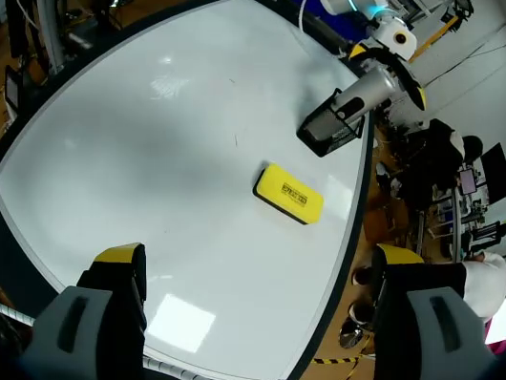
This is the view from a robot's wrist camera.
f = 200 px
Input: To make the eraser's bounding box enclose the probe as well, do you extend it on the left or right side?
Output: Right.
Input: To move the probe toward the middle of the image, do I slide it left or right?
Output: Left.
